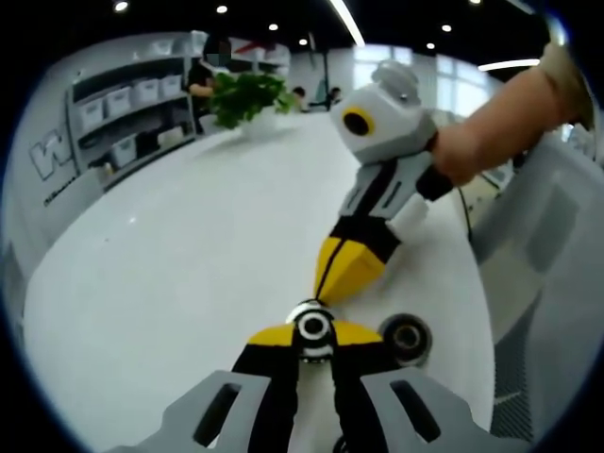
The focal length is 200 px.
Which of these two is further from the camera: the surface at (x=454, y=357), the surface at (x=444, y=221)?
The surface at (x=444, y=221).
For the surface at (x=184, y=147) and the surface at (x=402, y=332), whose distance to the camera is larger?
The surface at (x=184, y=147).
What is the depth separation between the surface at (x=296, y=286) and the surface at (x=261, y=65), the farther of the two?
~100 inches.
how far between the surface at (x=454, y=357) and the surface at (x=296, y=286)
~6 inches.
If you measured straight from the surface at (x=184, y=147) to the surface at (x=402, y=332) with a ruler, what would you get?
~48 inches.
Let me know the depth of the surface at (x=382, y=209).
~5 inches.
